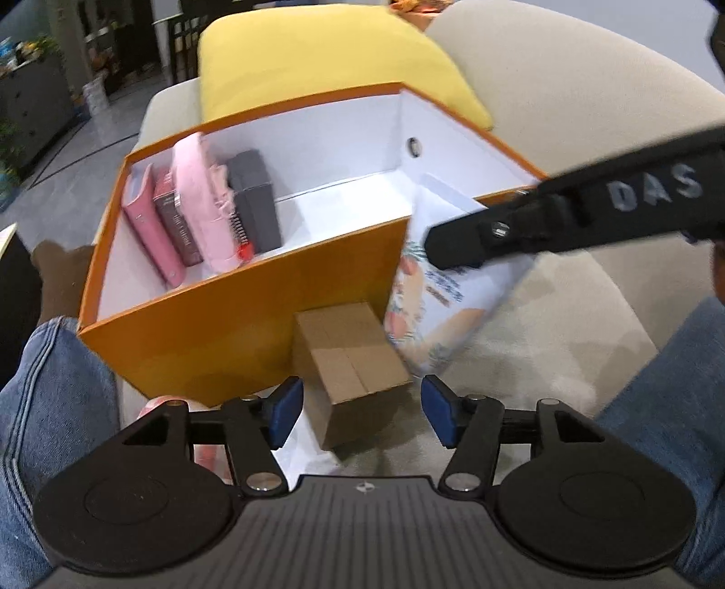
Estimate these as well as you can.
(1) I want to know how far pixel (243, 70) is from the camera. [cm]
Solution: Its depth is about 39 centimetres.
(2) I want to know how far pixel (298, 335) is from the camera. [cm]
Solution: Its depth is about 18 centimetres.
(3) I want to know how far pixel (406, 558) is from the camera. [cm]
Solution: Its depth is about 4 centimetres.
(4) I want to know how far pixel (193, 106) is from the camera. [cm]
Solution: Its depth is about 49 centimetres.
